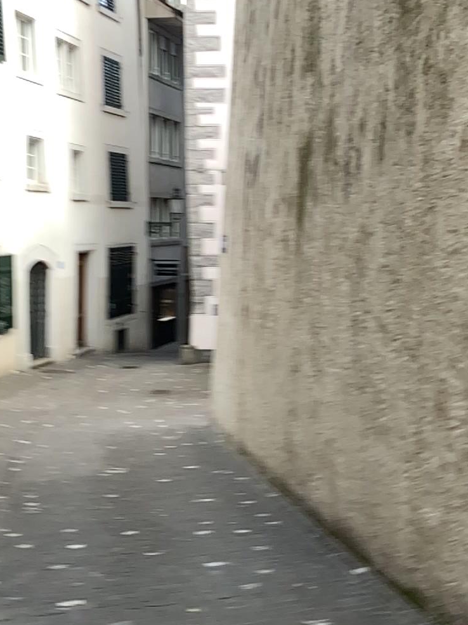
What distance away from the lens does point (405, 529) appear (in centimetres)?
497

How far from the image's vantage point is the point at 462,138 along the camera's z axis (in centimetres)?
426

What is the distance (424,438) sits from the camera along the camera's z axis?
4706 mm

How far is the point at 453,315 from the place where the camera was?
4.33m

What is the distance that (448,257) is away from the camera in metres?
4.41

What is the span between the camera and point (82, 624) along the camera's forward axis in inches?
191
